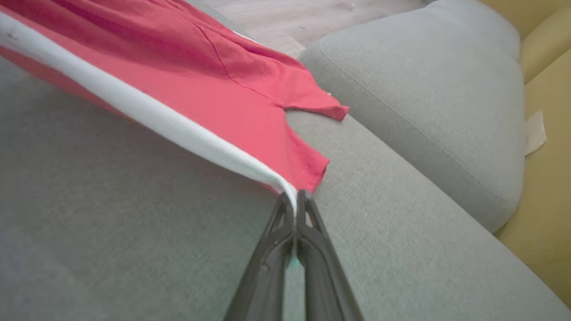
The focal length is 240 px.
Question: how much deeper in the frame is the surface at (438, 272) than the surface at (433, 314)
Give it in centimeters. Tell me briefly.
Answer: The depth of the surface at (438, 272) exceeds that of the surface at (433, 314) by 2.9 centimeters.

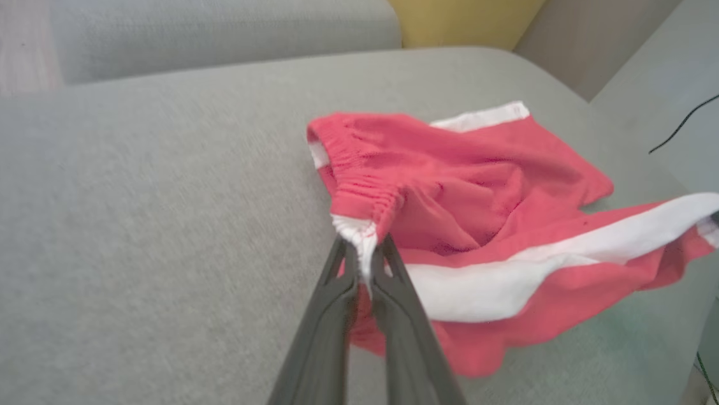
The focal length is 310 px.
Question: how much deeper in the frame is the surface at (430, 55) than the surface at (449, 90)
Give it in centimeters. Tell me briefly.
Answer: The depth of the surface at (430, 55) exceeds that of the surface at (449, 90) by 6.5 centimeters.

